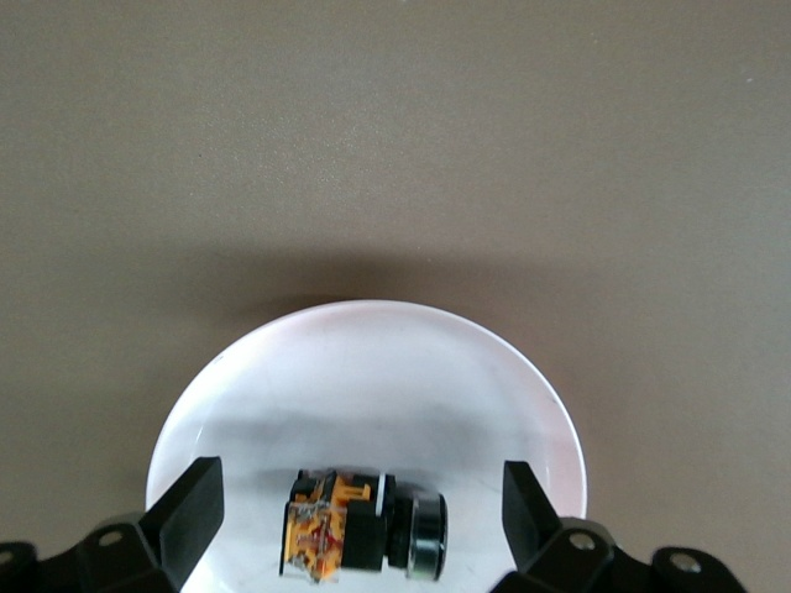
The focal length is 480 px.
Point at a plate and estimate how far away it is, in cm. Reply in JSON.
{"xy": [404, 389], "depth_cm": 20.7}
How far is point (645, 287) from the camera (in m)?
0.21
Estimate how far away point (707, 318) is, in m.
0.21
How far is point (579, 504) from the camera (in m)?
0.21
